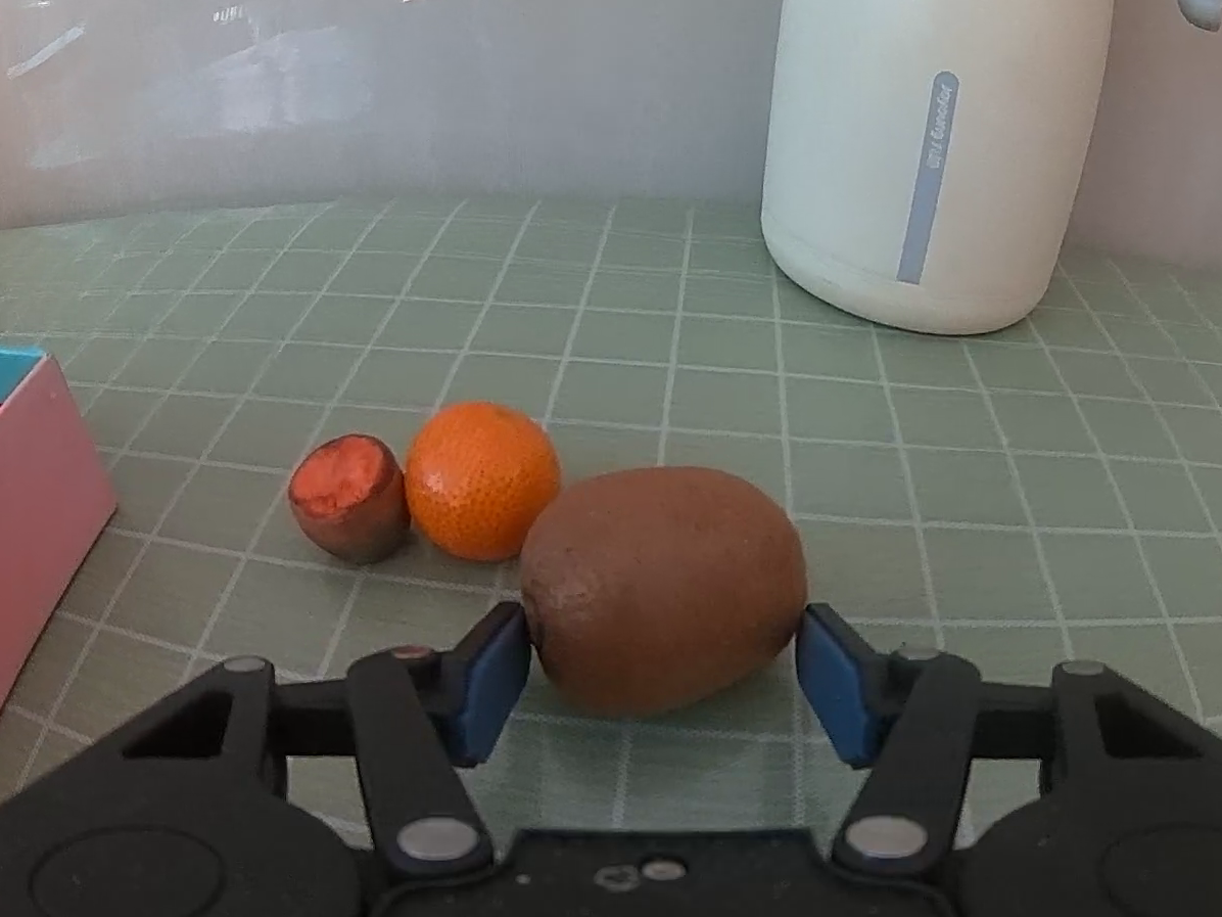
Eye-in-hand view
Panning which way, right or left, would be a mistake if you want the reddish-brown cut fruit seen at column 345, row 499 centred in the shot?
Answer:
Right.
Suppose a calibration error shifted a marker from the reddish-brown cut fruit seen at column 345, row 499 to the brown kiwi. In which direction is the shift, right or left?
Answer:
Right.
